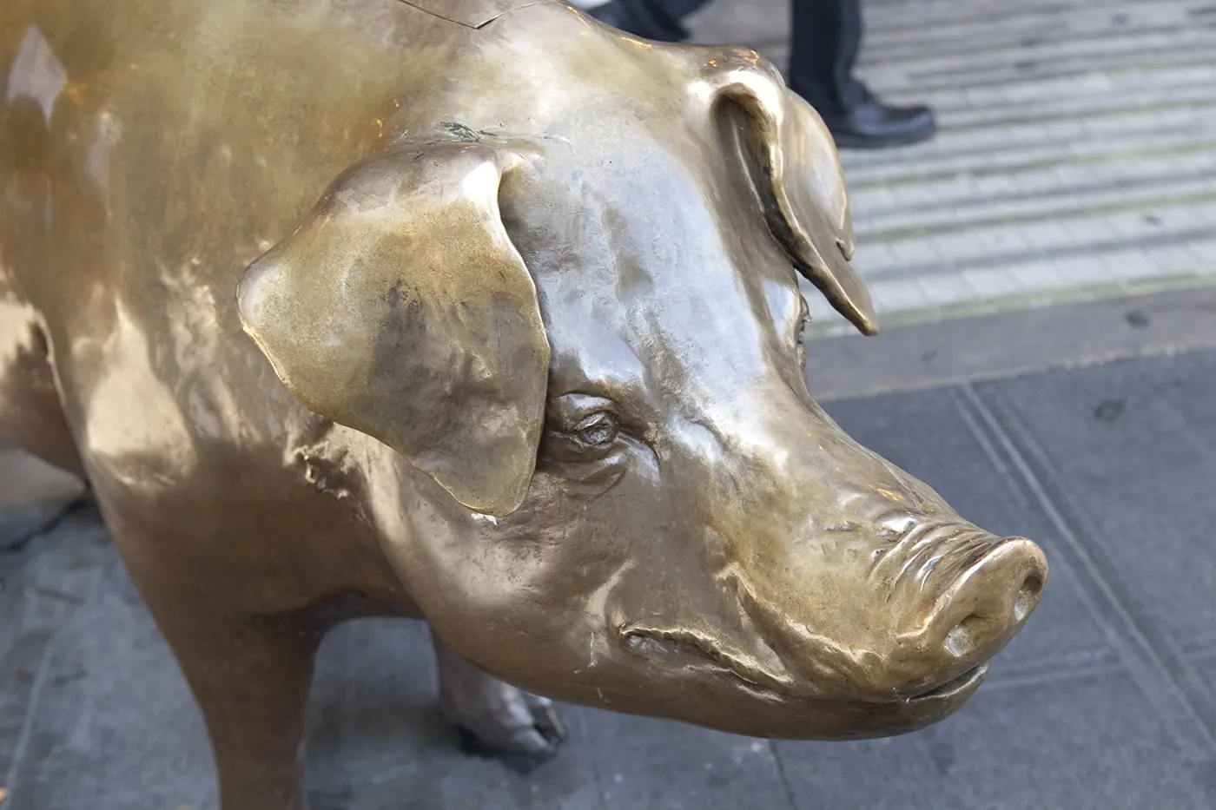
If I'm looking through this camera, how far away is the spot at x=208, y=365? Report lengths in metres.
1.57 meters
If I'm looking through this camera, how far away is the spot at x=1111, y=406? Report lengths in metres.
2.88 meters
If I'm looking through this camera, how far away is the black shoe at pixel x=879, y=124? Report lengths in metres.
3.83 meters
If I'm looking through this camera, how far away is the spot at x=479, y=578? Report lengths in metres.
1.48 meters
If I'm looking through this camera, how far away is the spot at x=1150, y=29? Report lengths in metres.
4.35 meters
